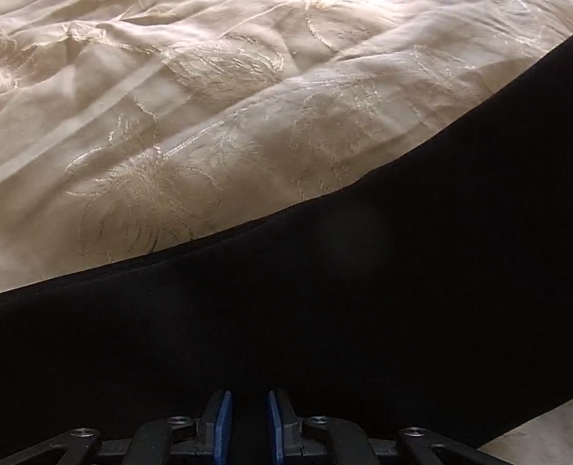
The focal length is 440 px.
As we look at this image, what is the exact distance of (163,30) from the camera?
23.5cm

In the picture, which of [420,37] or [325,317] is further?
[420,37]

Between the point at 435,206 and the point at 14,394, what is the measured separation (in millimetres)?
175

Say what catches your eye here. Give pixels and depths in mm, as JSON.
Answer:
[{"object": "cream embroidered bedspread", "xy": [137, 84], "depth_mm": 208}, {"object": "black pants", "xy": [372, 273], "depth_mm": 154}]

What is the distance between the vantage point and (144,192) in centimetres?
18.2

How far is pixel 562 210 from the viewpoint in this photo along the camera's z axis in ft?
0.490

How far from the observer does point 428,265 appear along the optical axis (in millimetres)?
154

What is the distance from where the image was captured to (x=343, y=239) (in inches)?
6.25

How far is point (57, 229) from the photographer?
174 mm

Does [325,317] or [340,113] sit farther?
[340,113]

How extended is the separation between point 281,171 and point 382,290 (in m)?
0.071

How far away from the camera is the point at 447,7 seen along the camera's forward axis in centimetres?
24.5

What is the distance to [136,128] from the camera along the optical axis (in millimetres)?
195

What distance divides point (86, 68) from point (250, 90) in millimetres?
96

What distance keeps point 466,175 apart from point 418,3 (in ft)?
0.523

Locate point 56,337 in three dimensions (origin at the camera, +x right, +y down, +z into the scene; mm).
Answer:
(-85, 37, 143)

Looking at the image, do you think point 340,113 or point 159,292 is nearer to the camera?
point 159,292

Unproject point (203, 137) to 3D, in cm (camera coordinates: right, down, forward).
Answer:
(-3.7, -4.5, 19.6)
